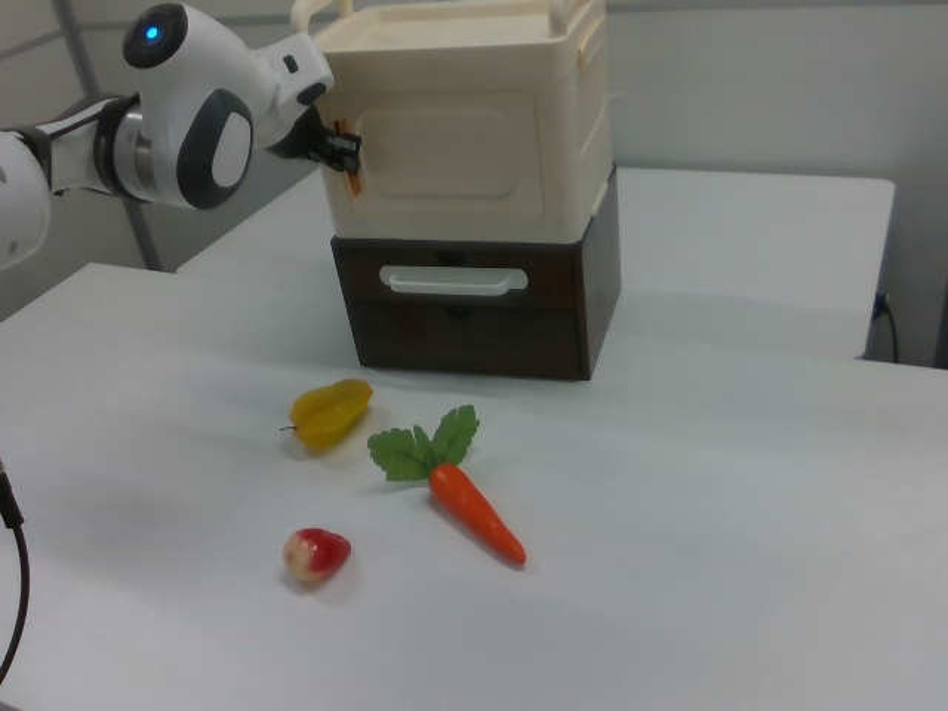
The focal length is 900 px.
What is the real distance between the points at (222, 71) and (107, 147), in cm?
13.4
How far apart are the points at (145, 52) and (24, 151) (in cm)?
18.8
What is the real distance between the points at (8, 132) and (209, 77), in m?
0.20
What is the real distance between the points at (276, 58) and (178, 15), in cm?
13.8
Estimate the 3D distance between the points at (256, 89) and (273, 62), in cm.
5.5
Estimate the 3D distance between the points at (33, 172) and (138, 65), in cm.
19.3
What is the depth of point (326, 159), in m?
1.07
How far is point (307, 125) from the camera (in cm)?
99.1
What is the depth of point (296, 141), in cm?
99.2
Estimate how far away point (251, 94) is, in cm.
89.1
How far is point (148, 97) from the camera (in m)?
0.82
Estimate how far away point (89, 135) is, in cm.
86.1
